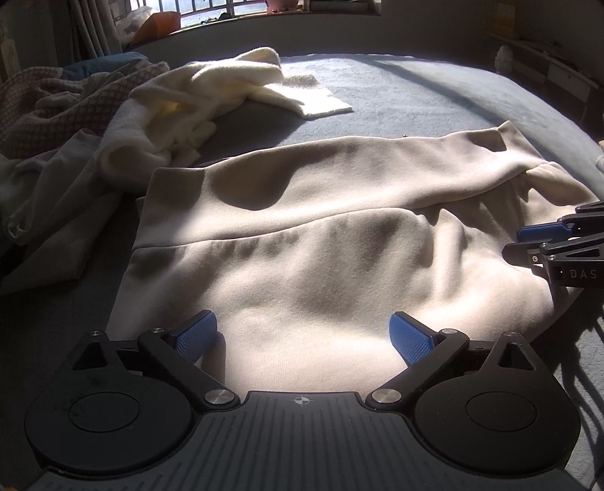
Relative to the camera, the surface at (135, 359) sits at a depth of 8.1 centimeters.
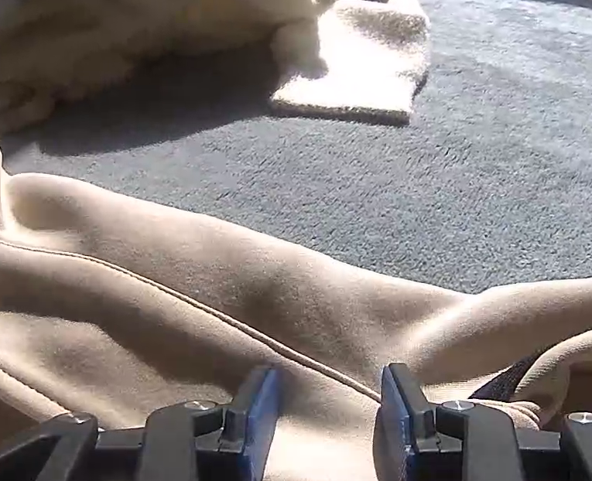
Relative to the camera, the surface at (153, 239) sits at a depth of 17.7 centimeters.
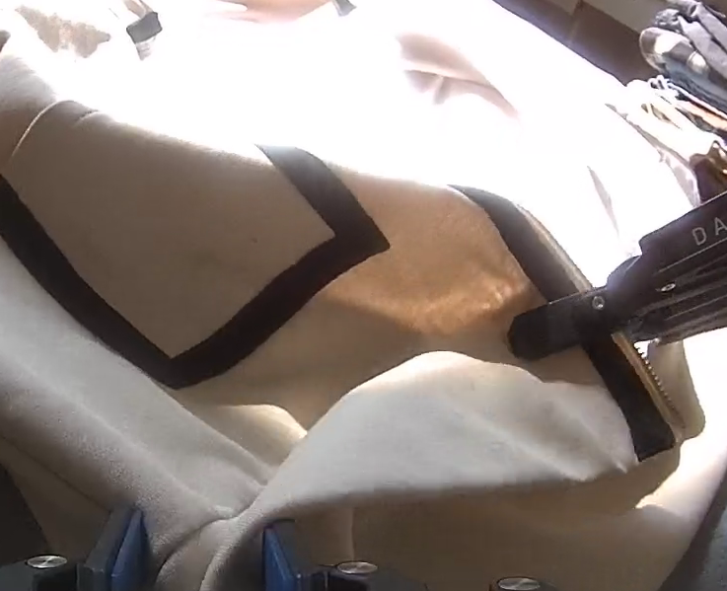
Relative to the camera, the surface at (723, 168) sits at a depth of 71.2 centimeters.
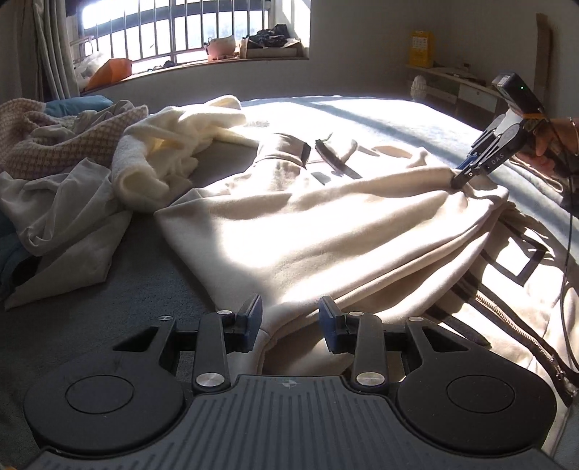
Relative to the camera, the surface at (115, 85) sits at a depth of 114.1 centimeters.
